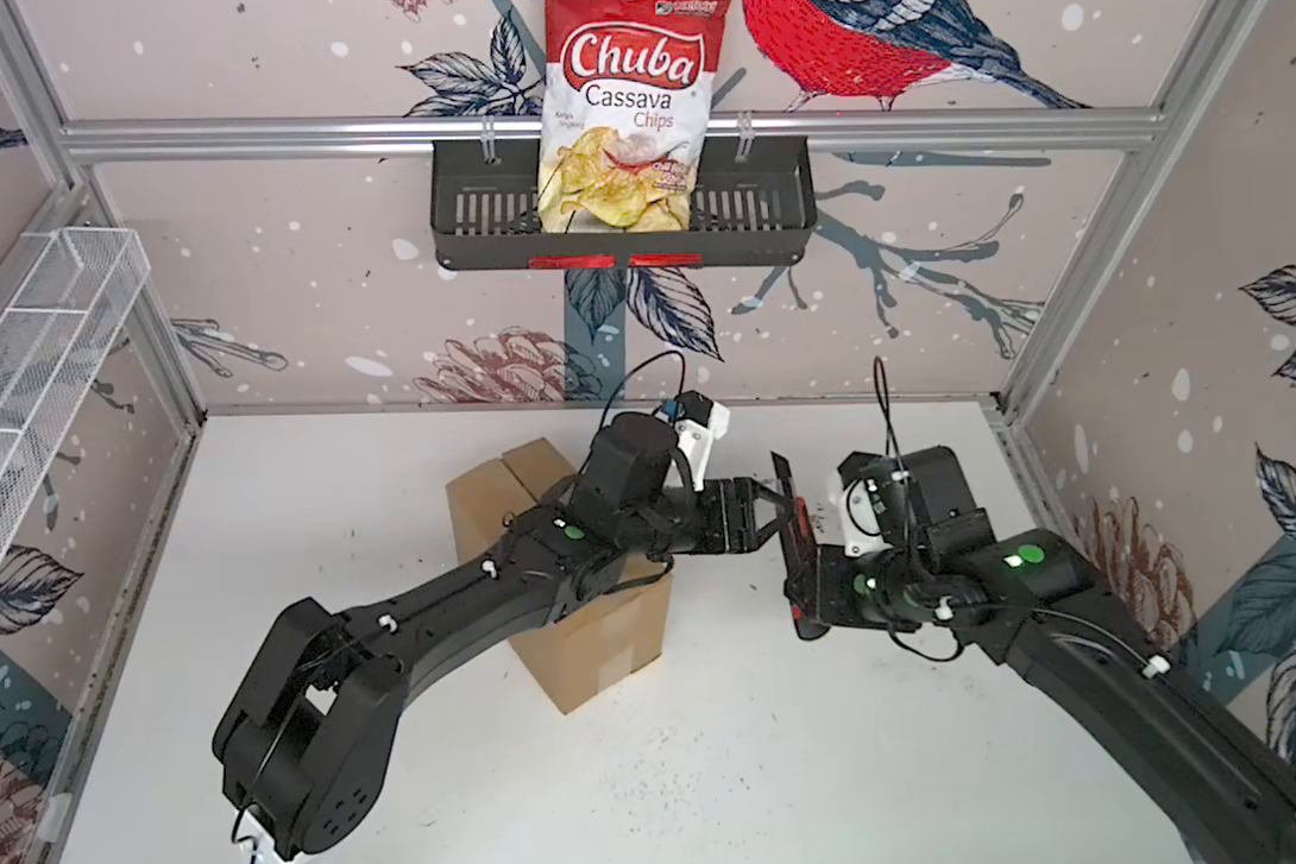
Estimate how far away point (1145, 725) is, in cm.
47.4
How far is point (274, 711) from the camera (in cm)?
51.4
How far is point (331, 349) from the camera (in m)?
1.22
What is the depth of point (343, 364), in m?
1.23
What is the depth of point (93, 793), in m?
0.89
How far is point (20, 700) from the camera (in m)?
0.90
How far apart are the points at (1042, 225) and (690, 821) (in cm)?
82.6
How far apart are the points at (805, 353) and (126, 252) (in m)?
0.86
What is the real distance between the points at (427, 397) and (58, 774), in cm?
65.5
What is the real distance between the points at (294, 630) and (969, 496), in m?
0.47
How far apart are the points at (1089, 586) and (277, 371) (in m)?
1.03
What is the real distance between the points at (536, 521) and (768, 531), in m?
0.22
